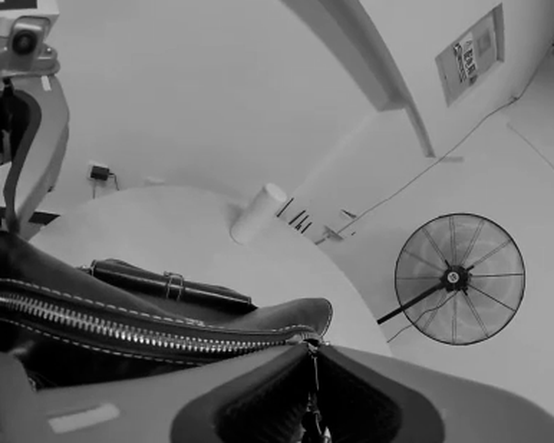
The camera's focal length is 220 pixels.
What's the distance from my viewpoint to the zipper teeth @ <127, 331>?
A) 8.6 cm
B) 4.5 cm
A) 8.6 cm
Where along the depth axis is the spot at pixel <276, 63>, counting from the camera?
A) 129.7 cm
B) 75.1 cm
B) 75.1 cm
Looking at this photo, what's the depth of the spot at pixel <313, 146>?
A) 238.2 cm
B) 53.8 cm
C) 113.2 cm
C) 113.2 cm
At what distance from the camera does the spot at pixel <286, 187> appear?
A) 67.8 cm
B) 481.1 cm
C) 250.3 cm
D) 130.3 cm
D) 130.3 cm
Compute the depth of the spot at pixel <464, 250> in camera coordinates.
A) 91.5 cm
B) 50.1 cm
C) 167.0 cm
A) 91.5 cm
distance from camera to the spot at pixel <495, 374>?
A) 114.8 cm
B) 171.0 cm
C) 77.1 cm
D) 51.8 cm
C) 77.1 cm
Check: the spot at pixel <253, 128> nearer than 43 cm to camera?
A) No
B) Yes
A) No
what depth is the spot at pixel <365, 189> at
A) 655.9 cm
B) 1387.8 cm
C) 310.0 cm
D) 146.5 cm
D) 146.5 cm
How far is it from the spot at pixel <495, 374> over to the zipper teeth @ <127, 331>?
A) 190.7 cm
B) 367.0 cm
A) 190.7 cm
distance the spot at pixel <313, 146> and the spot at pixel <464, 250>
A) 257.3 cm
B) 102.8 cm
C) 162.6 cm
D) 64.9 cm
B) 102.8 cm
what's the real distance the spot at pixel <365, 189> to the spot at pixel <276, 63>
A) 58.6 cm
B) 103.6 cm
B) 103.6 cm
